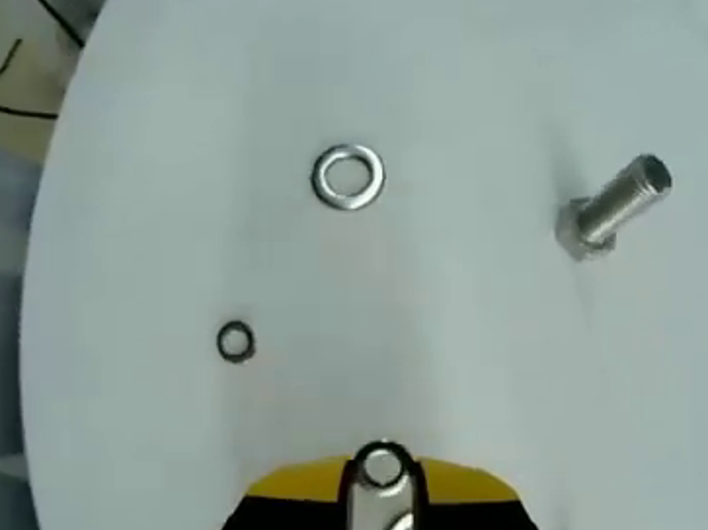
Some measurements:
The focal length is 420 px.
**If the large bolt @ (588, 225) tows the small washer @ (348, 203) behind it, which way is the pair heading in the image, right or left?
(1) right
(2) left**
1

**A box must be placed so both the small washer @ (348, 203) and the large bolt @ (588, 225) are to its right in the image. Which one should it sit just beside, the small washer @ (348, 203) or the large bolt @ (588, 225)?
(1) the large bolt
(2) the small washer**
2

